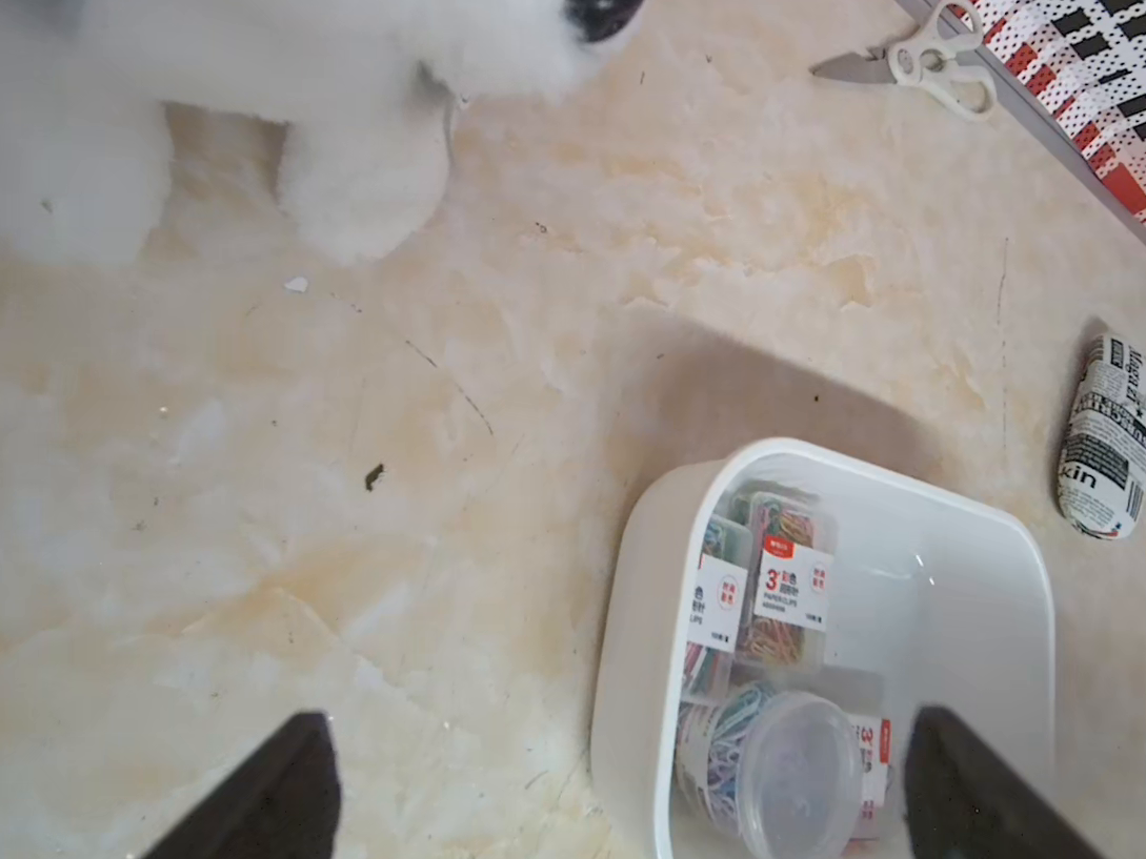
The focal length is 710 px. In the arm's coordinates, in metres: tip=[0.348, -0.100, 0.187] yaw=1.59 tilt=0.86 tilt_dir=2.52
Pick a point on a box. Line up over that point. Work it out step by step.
Box: pixel (1007, 596)
Going straight down, the gripper lands at: (317, 596)
Gap right in the picture ≈ 0.330 m
Gap up in the picture ≈ -0.021 m
Picture right, in the arm's axes = (cos(yaw), sin(yaw)) = (cos(1.59), sin(1.59)) = (-0.019, 1.000)
Picture up, in the arm's axes = (-sin(yaw), cos(yaw)) = (-1.000, -0.019)
Move = gap right × picture right + gap up × picture up = 0.330 × (-0.019, 1.000) + (-0.021) × (-1.000, -0.019) = (0.015, 0.330) m
Target = tip + move = (0.348, -0.100) + (0.015, 0.330) = (0.363, 0.230) m
Length of the move = √(0.015² + 0.330²) = 0.330 m
Lined up already (within 0.02 m)? 0.330 ≥ 0.02, so no
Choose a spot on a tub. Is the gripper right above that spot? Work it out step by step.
Tub: pixel (795, 777)
Going straight down, the gripper lands at: (317, 596)
Gap right in the picture ≈ 0.164 m
Gap up in the picture ≈ -0.069 m
Picture right, in the arm's axes = (cos(yaw), sin(yaw)) = (cos(1.59), sin(1.59)) = (-0.019, 1.000)
Picture up, in the arm's axes = (-sin(yaw), cos(yaw)) = (-1.000, -0.019)
Move = gap right × picture right + gap up × picture up = 0.164 × (-0.019, 1.000) + (-0.069) × (-1.000, -0.019) = (0.066, 0.165) m
Target = tip + move = (0.348, -0.100) + (0.066, 0.165) = (0.414, 0.065) m
Length of the move = √(0.066² + 0.165²) = 0.178 m
Lined up (within 0.02 m)? 0.178 ≥ 0.02, so no
